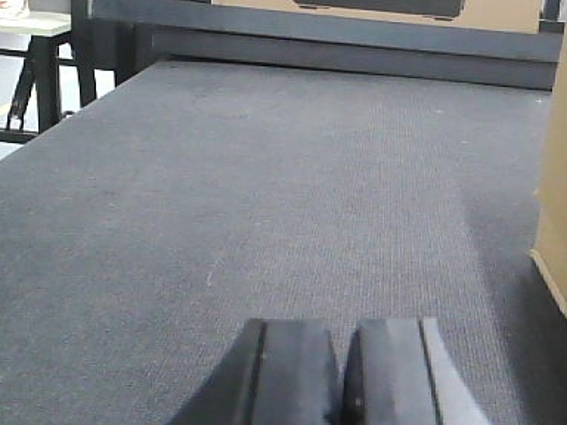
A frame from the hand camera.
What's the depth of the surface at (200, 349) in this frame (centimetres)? About 39.5 centimetres from the camera.
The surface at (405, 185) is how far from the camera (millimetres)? Maybe 635 millimetres.
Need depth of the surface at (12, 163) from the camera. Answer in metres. I'd say 0.645 metres.
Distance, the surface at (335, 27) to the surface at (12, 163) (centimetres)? Just about 49.9 centimetres.
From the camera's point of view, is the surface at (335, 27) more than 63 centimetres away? Yes
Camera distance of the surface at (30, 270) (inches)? Its depth is about 18.4 inches.
